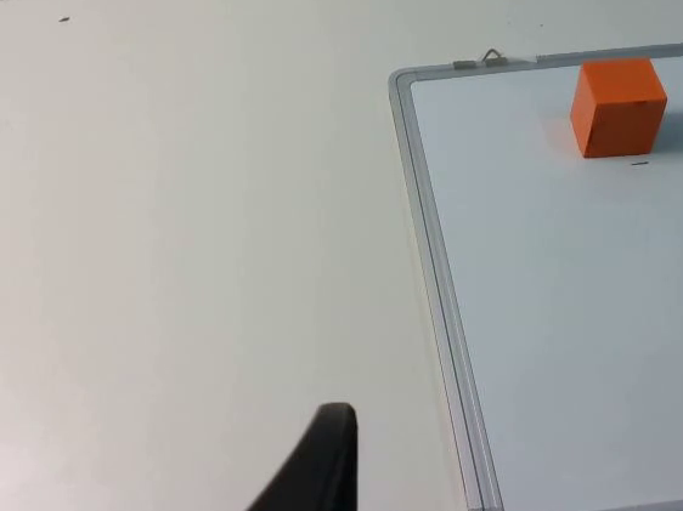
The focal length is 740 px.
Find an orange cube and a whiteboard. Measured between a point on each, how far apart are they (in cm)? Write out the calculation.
Orange cube: at (620, 101), depth ≈ 50.7 cm
Whiteboard: at (616, 279), depth ≈ 47.4 cm
Offset in the image plane ≈ 12.0 cm
Depth offset = 50.7 - 47.4 = 3.3 cm
Distance = sqrt(offset in the image plane^2 + depth offset^2) = sqrt(12.0^2 + 3.3^2) = 12.4 cm
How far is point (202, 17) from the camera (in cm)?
69.6
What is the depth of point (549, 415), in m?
0.413
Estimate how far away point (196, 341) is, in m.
0.453
